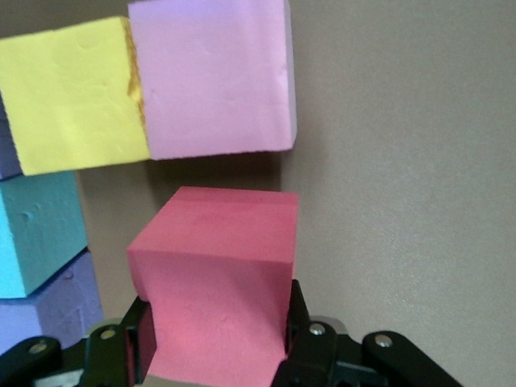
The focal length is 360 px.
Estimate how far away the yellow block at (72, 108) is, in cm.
14.6
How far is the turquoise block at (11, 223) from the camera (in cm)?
18.0
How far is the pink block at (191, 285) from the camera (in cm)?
13.2
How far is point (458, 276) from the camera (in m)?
0.20
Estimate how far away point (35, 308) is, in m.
0.18
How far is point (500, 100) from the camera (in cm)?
17.7
